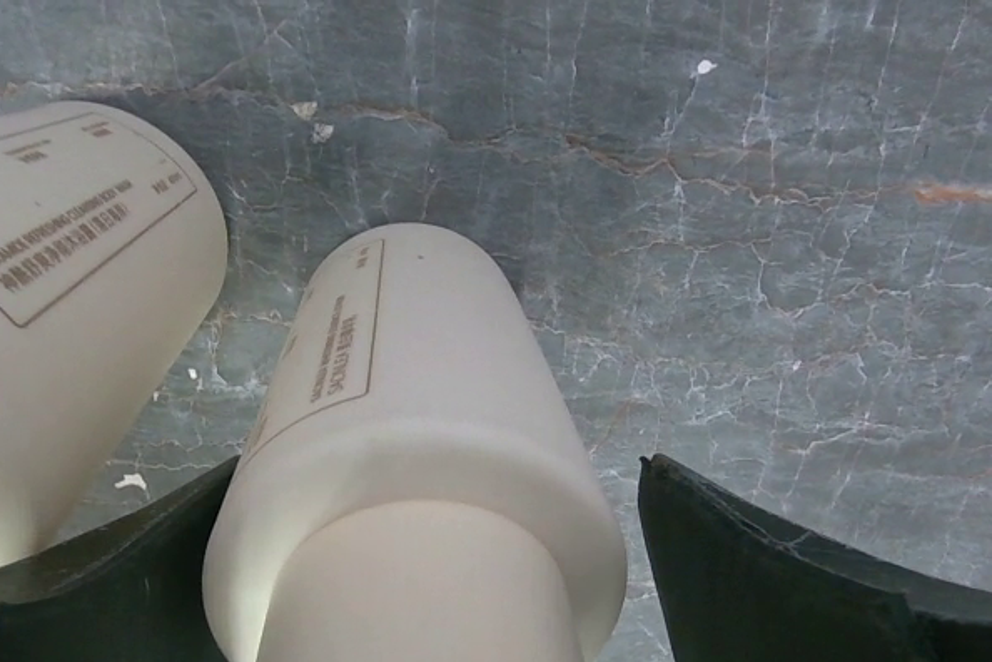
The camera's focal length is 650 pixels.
(1) How far is the wide cap near (421, 627) from where the picture was taken (cm)?
Solution: 7.5
